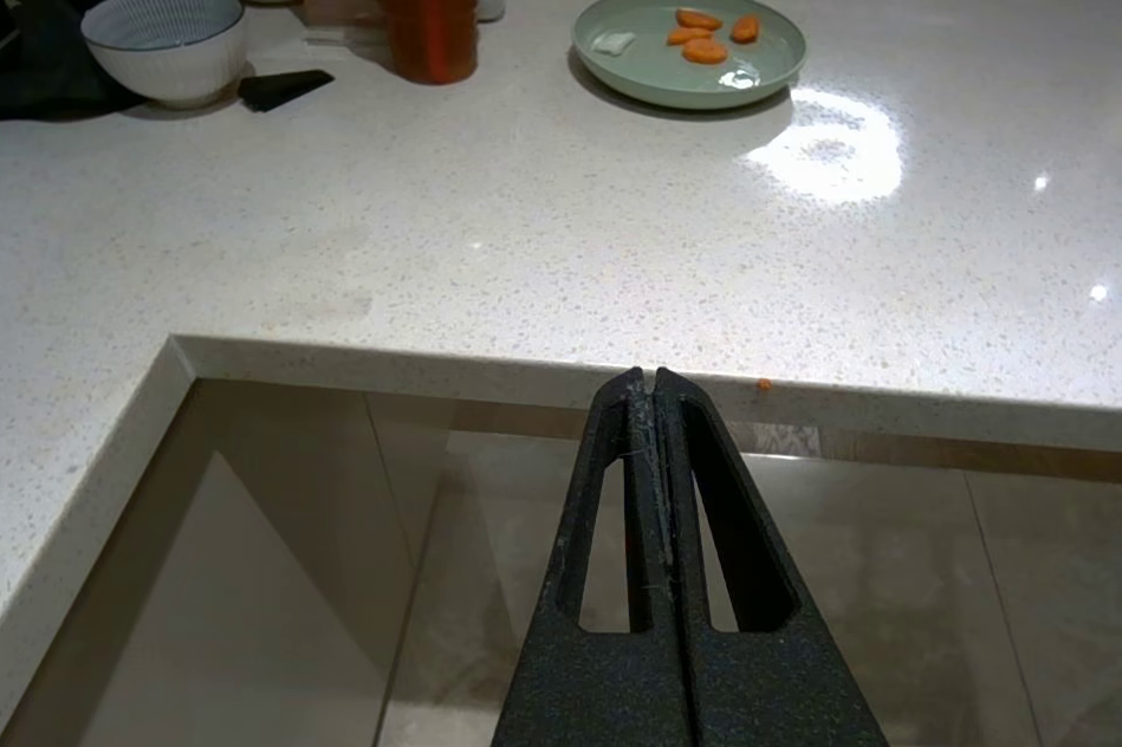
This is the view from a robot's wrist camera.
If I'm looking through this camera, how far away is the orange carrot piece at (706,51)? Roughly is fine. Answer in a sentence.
The camera is separated from the orange carrot piece at (706,51) by 68 centimetres.

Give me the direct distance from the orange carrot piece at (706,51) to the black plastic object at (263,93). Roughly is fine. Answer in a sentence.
Taking depth into account, the orange carrot piece at (706,51) and the black plastic object at (263,93) are 37 centimetres apart.

